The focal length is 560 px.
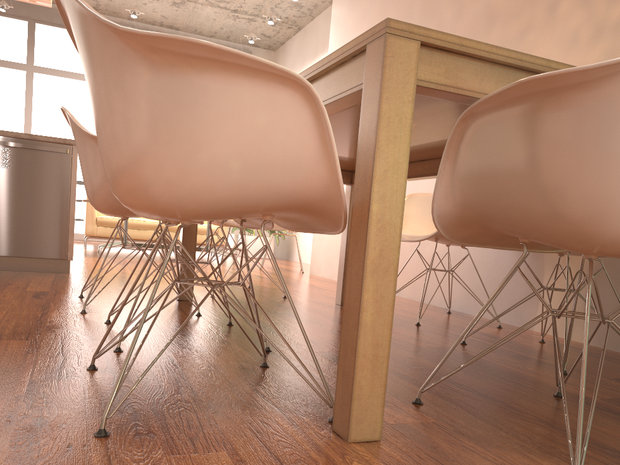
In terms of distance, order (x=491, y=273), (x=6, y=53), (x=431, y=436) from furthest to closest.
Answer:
(x=6, y=53), (x=491, y=273), (x=431, y=436)

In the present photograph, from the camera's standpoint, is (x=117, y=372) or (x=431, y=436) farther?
(x=117, y=372)

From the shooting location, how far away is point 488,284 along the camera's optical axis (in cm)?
326

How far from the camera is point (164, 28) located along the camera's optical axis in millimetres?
8967

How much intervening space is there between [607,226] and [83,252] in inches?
234

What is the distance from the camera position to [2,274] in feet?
11.2

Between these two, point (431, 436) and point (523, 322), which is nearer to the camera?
point (431, 436)

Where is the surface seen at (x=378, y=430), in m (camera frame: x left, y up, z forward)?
(-0.14, -0.40, 1.09)

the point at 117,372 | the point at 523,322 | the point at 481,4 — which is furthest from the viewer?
the point at 481,4

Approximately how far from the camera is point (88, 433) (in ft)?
3.29

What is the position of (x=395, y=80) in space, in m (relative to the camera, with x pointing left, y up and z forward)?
(-0.16, 0.28, 1.08)

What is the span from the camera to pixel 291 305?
4.05ft

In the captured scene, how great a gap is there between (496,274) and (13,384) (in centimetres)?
262

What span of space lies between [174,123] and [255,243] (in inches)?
273

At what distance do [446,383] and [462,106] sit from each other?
2.59ft

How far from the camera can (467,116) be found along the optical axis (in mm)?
1221

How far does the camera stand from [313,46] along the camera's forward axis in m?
8.07

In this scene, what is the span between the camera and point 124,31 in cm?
99

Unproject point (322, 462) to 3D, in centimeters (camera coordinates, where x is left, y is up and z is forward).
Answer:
(-2, -41, 96)

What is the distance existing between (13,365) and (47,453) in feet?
2.00

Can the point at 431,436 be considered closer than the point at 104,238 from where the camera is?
Yes

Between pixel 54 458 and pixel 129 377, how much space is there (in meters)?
0.52

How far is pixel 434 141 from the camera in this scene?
2119 millimetres
